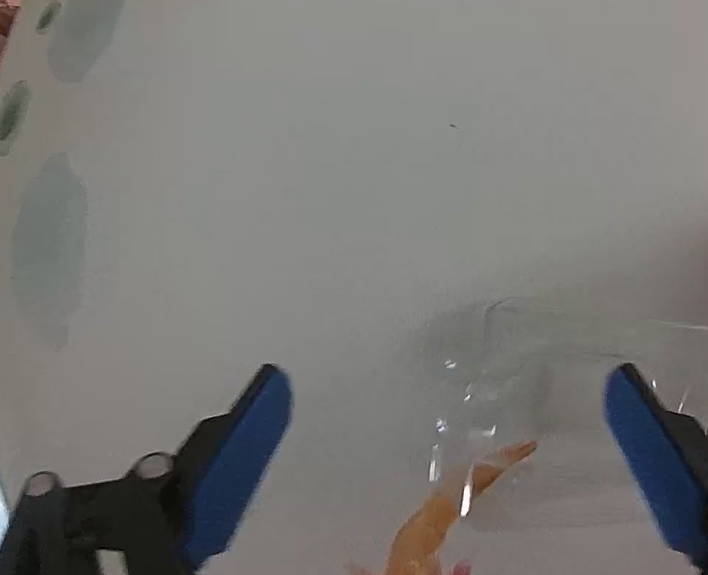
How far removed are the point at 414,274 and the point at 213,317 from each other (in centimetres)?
7.2

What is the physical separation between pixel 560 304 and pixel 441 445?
0.066 m

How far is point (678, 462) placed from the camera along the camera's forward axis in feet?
0.206

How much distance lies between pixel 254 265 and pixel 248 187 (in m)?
0.029

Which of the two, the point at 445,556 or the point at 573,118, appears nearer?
the point at 445,556

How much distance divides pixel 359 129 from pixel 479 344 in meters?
0.090

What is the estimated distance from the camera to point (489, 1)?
17.4 cm

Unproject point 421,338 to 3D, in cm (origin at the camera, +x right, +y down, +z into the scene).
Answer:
(2.2, 1.7, 15.1)

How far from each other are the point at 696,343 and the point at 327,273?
151 millimetres

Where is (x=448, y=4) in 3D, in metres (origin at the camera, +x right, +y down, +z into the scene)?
(0.037, -0.127, 0.173)

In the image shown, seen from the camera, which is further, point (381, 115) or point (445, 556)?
point (381, 115)

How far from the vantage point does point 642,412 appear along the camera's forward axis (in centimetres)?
7.8

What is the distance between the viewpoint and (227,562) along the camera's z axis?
141 millimetres

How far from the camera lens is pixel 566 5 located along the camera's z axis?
0.570ft

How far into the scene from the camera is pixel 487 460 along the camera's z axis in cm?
14.4

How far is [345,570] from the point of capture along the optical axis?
0.139 metres

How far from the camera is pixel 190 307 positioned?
154 millimetres

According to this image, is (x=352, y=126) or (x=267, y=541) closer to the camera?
(x=267, y=541)

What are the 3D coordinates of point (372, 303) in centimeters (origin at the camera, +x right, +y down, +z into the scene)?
(0.6, 0.5, 15.3)

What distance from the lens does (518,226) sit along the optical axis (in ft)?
0.513

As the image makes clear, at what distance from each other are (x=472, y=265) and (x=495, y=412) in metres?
0.052
